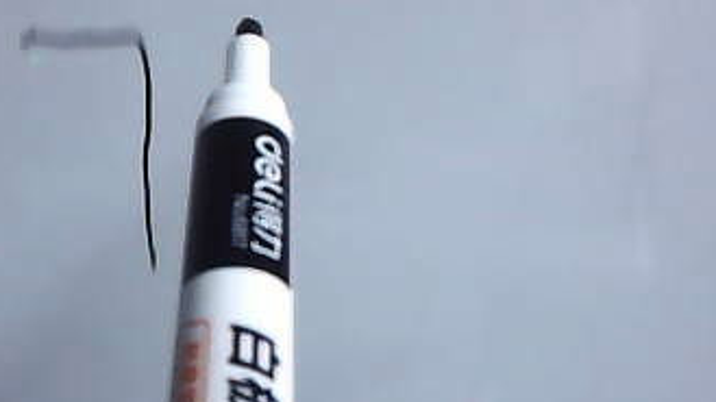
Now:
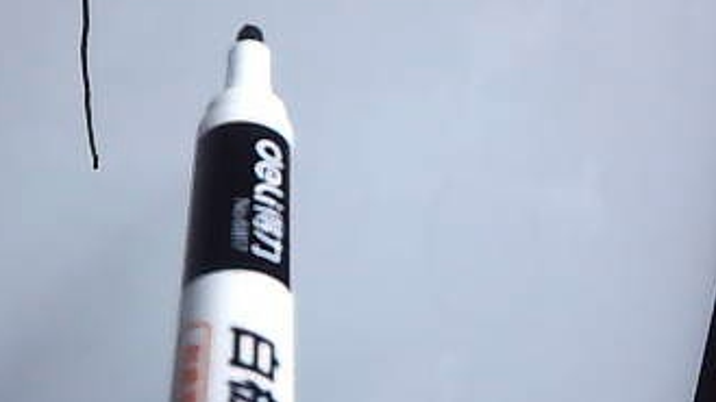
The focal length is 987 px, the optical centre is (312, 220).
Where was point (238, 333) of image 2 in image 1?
moved
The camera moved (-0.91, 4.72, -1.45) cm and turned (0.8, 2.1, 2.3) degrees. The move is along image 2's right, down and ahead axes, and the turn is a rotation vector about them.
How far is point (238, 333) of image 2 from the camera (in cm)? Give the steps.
In image 1: it moved, so can't triangulate
Estimated depth ~ 11.9 cm
